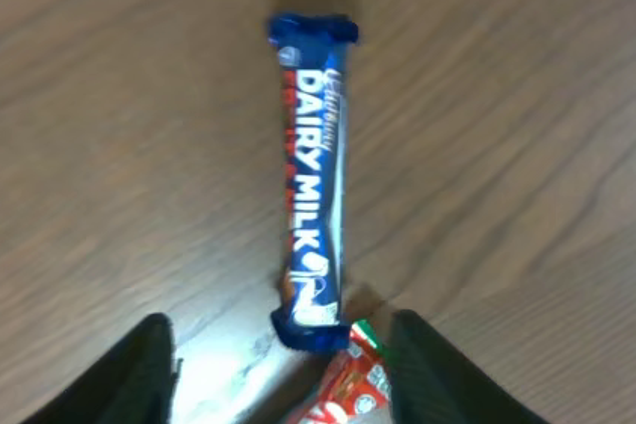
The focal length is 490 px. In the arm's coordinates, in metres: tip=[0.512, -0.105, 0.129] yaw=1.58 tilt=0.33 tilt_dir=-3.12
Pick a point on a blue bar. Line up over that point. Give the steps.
Blue bar: pixel (311, 181)
Going straight down, the gripper lands at: (277, 218)
Error right in the image ≈ 0.014 m
Error up in the image ≈ 0.020 m
Image right, in the arm's axes = (cos(yaw), sin(yaw)) = (cos(1.58), sin(1.58)) = (-0.009, 1.000)
Image up, in the arm's axes = (-sin(yaw), cos(yaw)) = (-1.000, -0.009)
Move = error right * image right + error up * image up = 0.014 * (-0.009, 1.000) + 0.020 * (-1.000, -0.009) = (-0.020, 0.014) m
Goal = tip + move = (0.512, -0.105) + (-0.020, 0.014) = (0.492, -0.091) m
Length of the move = sqrt((-0.020)^2 + 0.014^2) = 0.024 m
Lined up before the move (within 0.02 m)? 0.024 >= 0.02, so no
